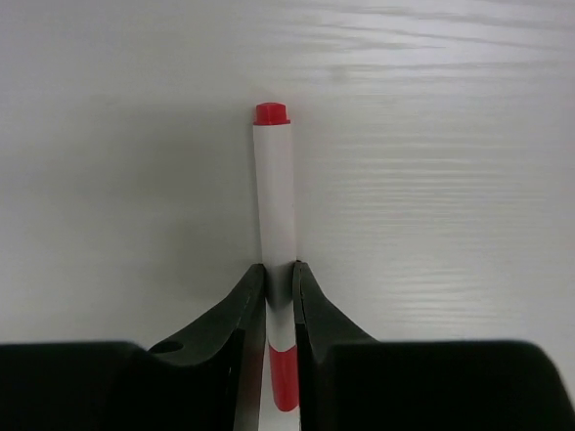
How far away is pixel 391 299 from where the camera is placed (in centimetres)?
15.1

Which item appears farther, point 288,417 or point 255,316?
point 288,417

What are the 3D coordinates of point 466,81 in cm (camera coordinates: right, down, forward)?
(6.0, -4.5, 12.8)

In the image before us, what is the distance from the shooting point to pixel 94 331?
0.156 meters

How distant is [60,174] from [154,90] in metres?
0.046

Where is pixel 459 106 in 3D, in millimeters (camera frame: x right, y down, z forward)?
(58, -37, 130)

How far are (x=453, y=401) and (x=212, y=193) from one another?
0.390ft

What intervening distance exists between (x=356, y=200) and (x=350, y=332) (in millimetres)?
67

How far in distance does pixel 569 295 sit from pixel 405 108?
0.102 meters

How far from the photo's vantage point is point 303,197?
140 mm

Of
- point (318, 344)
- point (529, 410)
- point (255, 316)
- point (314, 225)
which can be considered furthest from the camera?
point (314, 225)

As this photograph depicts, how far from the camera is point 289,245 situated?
0.140m

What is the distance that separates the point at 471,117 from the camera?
0.131 meters

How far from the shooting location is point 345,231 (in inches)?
5.65

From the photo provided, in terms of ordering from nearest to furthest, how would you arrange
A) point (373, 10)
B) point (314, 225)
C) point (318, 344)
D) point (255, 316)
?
point (318, 344) → point (255, 316) → point (373, 10) → point (314, 225)

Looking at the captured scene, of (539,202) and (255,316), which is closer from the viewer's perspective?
(255,316)

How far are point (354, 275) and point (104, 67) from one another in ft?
0.373

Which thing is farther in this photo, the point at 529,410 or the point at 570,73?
the point at 570,73

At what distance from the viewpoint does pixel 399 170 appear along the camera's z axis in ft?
0.448

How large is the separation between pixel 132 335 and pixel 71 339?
25 mm

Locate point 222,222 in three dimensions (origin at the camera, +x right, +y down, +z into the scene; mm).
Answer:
(-24, 3, 143)

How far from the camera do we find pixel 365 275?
14.8cm

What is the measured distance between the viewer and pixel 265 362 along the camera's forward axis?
0.515ft
